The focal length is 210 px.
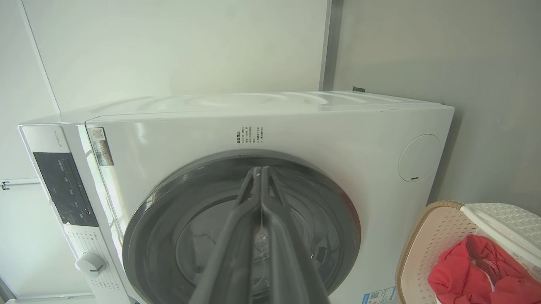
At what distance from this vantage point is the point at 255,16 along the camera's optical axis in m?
0.824

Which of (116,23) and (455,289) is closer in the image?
(455,289)

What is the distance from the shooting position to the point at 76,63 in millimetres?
808

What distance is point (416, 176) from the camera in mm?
476

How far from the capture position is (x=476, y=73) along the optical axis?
0.399 m

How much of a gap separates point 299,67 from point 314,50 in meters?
0.097

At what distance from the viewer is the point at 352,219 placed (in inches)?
17.92

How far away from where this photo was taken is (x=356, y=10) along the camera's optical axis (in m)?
0.786

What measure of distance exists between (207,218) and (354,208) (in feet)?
1.045

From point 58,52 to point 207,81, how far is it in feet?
1.925

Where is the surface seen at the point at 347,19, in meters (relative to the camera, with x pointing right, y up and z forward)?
(0.318, 0.620, 0.859)

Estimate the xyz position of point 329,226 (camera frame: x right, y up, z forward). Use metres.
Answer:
(0.130, -0.130, 0.458)

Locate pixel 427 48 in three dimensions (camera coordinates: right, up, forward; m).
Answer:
(0.390, 0.298, 0.507)

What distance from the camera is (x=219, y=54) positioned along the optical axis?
0.865 m

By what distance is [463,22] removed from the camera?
0.414 meters

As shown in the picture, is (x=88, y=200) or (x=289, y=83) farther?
(x=289, y=83)

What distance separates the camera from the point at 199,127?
0.367 metres

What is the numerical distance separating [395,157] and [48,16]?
1268 millimetres

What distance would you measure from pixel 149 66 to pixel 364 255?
3.406 feet

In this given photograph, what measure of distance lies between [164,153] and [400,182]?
0.501m
